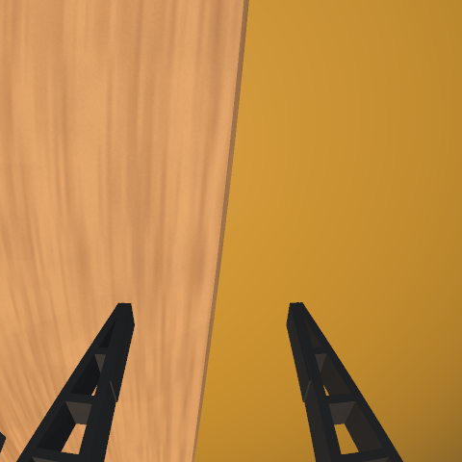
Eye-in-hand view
1. Does the robot need to move its hand up or down, as its camera sees things, to point at pixel x=158, y=43? Tell me briefly.
Up, in the camera frame.
2. To line the hand up with pixel x=193, y=99, how far left or right, and how far up or down? Tell me briefly.
Roughly 0.006 m to the left and 0.077 m up.
3. Vertical offset of pixel x=158, y=430 w.r.t. gripper axis, tool frame. Tell me briefly.
About 0.106 m down.
4. Would you say pixel x=158, y=43 is left or right of the gripper? Tell me briefly.
Confirmed: left.
5. How far left/right must the TCP travel to sit in line with pixel x=158, y=430? Tell me briefly.
About 0.029 m to the left, I think.
6. 0.0081 m forward along the gripper axis — would that still leave it short of pixel x=158, y=43? Answer yes or no.
yes
